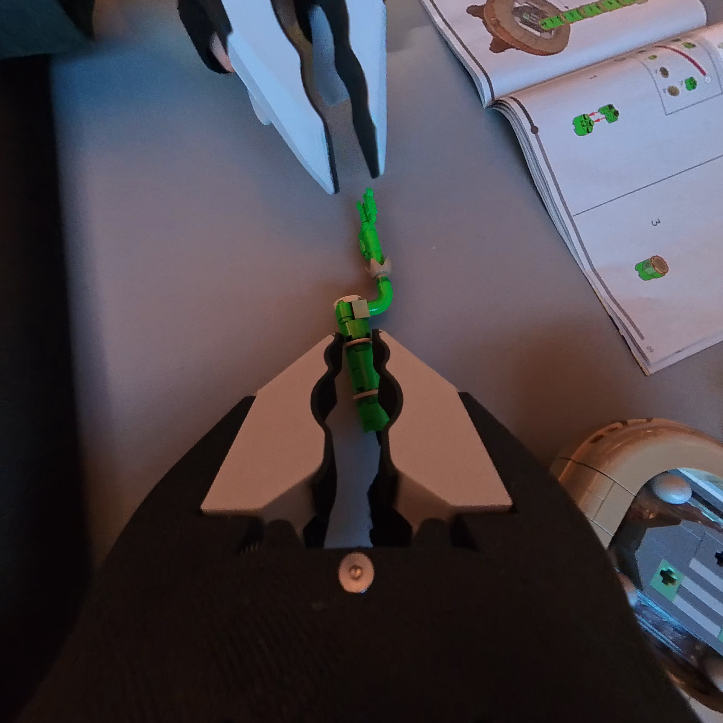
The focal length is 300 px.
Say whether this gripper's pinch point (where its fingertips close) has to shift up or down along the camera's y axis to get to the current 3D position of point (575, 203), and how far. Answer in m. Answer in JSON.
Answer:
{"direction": "up", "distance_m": 0.081}

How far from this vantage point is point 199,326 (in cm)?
16.6

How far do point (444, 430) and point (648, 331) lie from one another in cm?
16.9

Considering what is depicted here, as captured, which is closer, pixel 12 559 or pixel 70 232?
pixel 12 559

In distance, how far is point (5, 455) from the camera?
5.15 inches

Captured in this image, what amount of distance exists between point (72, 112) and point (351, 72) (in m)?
0.184

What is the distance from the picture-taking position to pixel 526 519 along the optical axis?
0.062m

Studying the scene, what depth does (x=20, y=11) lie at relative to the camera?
0.153 m

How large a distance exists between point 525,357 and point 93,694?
0.609 feet

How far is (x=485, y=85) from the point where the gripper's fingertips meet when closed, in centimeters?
18.9

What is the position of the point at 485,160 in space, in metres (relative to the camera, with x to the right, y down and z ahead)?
(0.078, -0.127, 0.192)

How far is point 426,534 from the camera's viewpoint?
5.8 centimetres

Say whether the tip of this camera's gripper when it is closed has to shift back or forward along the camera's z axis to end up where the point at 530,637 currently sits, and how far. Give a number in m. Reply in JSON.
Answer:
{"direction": "back", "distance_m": 0.110}

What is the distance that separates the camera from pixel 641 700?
0.040 meters

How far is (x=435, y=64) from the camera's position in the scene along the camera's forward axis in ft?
0.676

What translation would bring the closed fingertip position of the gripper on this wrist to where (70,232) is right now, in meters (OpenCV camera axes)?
(-0.165, -0.061, 0.021)

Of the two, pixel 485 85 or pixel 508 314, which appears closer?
pixel 508 314

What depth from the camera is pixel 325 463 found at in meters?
0.074

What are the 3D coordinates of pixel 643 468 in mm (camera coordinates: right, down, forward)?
(98, 37, 105)

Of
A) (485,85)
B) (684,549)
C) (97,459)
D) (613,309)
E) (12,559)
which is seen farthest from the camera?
(485,85)

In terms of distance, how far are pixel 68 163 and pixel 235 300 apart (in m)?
0.136

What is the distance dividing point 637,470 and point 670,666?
0.203 ft

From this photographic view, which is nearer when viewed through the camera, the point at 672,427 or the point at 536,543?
the point at 536,543

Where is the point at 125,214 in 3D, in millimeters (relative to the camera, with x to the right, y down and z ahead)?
(-138, -86, 177)

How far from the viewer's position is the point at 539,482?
0.226ft

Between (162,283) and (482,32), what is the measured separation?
269 millimetres

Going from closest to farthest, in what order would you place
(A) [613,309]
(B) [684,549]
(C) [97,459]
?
(B) [684,549]
(C) [97,459]
(A) [613,309]
